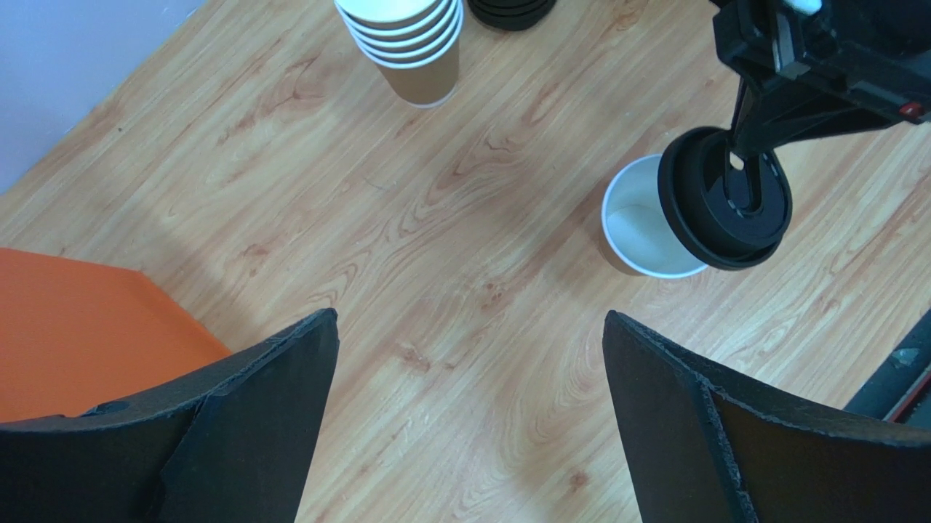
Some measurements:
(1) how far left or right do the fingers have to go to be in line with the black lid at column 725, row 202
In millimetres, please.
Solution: Right: 142 millimetres
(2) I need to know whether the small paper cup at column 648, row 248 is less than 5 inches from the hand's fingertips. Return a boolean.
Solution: False
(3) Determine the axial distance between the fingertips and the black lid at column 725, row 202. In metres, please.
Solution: 0.116 metres
